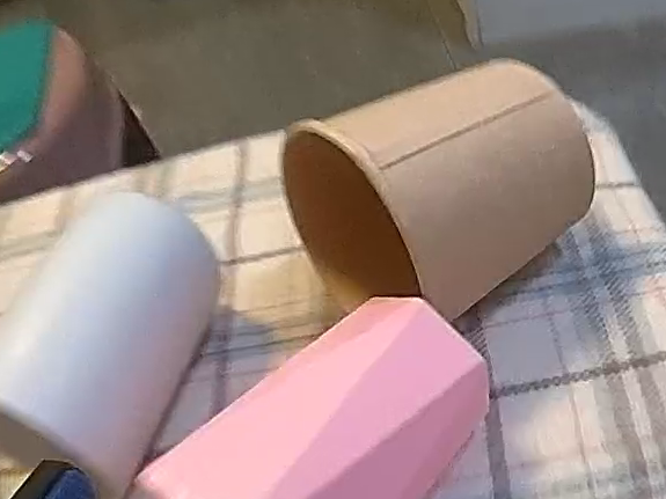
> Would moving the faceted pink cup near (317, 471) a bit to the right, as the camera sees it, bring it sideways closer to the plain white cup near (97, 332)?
no
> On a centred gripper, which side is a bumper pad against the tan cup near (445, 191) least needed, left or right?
left
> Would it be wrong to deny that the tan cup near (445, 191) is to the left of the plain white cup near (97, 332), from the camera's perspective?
no
